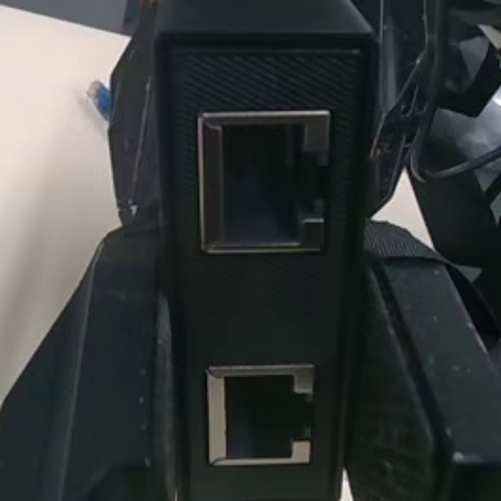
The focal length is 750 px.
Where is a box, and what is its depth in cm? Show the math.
Pixel: (262, 262)
Edge pixels: (161, 221), (361, 228)
Span in pixels = √((361 − 161)² + (228 − 221)²) = 200 px
True span ≈ 2.0 cm
Depth = focal length × true span / span in pixels = 750 × 2.0 / 200 = 7.5 cm
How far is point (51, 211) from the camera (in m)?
0.41
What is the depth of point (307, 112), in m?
0.07
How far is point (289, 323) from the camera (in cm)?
7.7
